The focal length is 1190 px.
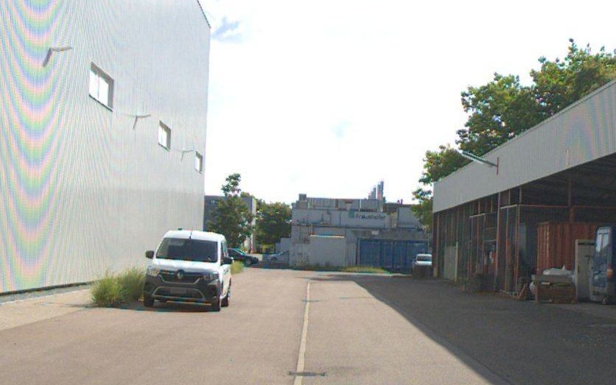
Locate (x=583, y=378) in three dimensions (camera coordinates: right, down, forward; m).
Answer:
(3.42, 2.19, 14.56)

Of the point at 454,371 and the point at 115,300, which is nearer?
the point at 454,371

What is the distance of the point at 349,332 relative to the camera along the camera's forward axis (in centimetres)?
2294

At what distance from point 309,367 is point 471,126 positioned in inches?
2538

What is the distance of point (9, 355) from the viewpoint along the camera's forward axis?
596 inches

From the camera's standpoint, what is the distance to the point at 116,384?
1286cm

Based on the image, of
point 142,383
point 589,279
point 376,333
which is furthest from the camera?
point 589,279

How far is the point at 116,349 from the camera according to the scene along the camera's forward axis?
17015 millimetres

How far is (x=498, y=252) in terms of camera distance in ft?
156

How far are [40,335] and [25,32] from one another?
1158 cm

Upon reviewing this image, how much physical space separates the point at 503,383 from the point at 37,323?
386 inches

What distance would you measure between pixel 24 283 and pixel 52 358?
14181 millimetres

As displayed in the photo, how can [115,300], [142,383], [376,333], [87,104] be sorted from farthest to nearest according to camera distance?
[87,104], [115,300], [376,333], [142,383]

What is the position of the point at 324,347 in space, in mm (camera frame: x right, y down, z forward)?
(277, 2463, 19788)

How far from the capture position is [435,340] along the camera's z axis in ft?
67.8

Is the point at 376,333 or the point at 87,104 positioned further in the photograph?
the point at 87,104

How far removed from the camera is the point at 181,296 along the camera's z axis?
89.8 feet

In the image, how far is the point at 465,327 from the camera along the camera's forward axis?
24.4 metres

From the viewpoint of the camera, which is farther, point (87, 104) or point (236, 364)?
point (87, 104)

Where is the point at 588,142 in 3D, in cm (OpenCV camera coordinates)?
(761, -131, 3214)

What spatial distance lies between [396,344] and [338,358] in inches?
90.9

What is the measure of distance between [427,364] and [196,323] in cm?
814

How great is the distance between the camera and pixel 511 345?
19633mm
